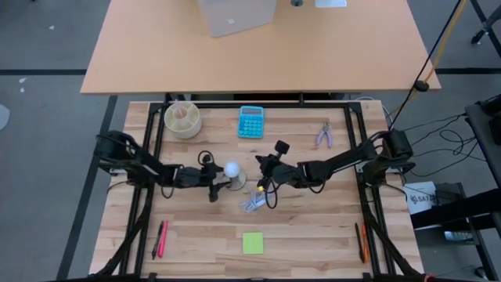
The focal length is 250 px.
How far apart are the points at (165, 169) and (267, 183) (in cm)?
35.8
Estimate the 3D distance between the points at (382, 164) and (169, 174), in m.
0.709
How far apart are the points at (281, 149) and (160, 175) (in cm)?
41.8
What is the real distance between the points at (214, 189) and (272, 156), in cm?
25.0
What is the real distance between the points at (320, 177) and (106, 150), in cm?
61.4
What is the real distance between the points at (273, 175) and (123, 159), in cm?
47.6
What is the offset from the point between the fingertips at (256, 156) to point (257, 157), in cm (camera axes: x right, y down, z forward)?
0.6, 0.2, -1.5
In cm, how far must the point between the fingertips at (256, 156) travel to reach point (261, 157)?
3.4
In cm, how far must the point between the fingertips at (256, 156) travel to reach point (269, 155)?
7.8
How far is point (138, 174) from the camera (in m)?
0.883
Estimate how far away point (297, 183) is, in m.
0.812
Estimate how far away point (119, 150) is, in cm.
69.8
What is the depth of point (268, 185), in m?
0.897
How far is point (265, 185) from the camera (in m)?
0.884
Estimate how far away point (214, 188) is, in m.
0.935
